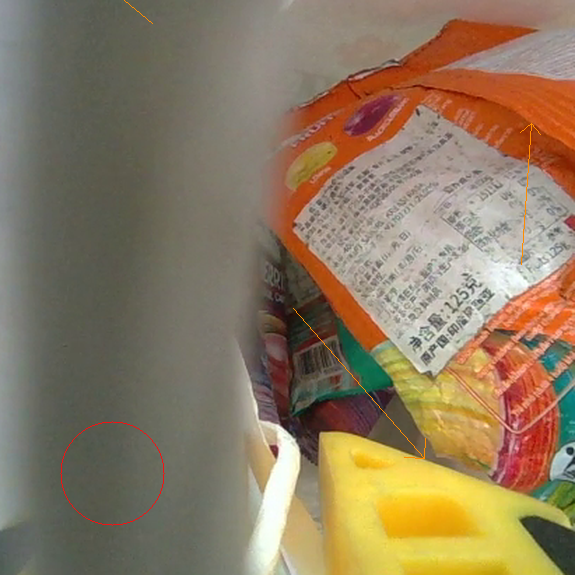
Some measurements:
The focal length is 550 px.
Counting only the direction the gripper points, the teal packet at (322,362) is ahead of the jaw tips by 6.4 inches.
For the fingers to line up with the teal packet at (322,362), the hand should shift 0.9 inches right.
